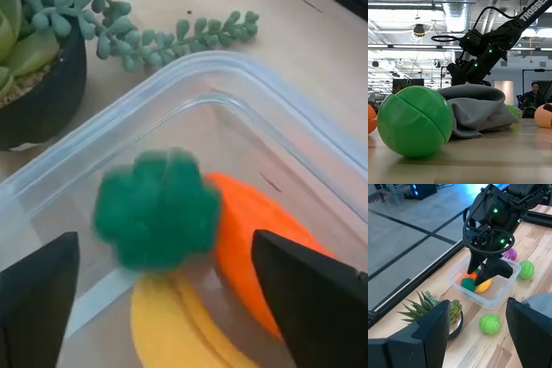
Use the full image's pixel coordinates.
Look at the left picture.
[request] so is the orange carrot near (x=238, y=227) left of the tool tip or what
[reply] no
[request] Across and up/down, how far is the yellow banana near (x=180, y=322) from where the TCP is pointing? I need it in inches.
[reply] right by 0.3 inches, down by 1.6 inches
[request] I need the approach-axis distance from the fingertips to the yellow banana near (x=180, y=322). I need it in inches.
[reply] 0.3 inches
[request] How far should the end effector advance along its axis to be level with the orange carrot near (x=238, y=227)? I need it in inches.
[reply] 0.8 inches
